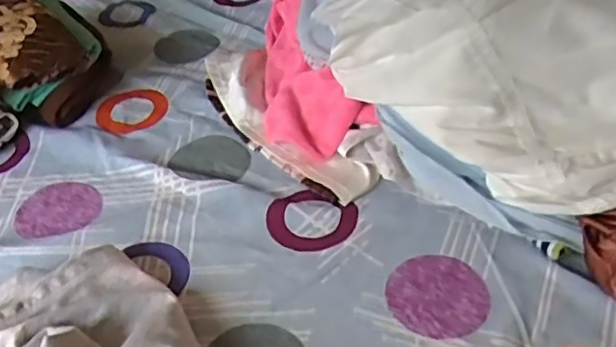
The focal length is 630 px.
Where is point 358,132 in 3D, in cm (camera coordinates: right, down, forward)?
(5.6, -4.6, 70.8)

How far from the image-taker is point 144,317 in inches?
22.12

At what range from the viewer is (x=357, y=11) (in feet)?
2.166

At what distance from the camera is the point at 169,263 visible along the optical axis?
2.101 feet

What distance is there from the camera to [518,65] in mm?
632

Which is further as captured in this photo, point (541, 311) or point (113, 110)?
point (113, 110)

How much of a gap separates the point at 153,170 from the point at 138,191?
3.0cm

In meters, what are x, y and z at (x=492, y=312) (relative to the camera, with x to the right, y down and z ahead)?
(0.168, 0.127, 0.599)

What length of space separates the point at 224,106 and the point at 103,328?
34.2cm

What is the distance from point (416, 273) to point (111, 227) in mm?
318

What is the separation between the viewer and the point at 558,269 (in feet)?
2.043

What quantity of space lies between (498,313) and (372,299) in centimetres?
11.4

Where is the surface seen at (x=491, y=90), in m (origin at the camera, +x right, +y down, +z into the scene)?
(0.181, -0.083, 0.635)

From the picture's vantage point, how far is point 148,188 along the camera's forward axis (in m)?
0.709

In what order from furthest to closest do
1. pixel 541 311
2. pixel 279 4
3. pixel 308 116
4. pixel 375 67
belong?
pixel 279 4 → pixel 308 116 → pixel 375 67 → pixel 541 311

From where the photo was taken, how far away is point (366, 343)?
57.5 centimetres

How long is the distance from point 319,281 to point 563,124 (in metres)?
0.283

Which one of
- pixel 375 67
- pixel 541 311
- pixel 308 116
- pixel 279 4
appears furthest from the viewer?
pixel 279 4

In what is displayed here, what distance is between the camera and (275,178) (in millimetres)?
719

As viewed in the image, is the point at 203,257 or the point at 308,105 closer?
the point at 203,257

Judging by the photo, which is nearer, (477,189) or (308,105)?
(477,189)

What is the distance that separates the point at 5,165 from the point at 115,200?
164mm

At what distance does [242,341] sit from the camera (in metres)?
0.580
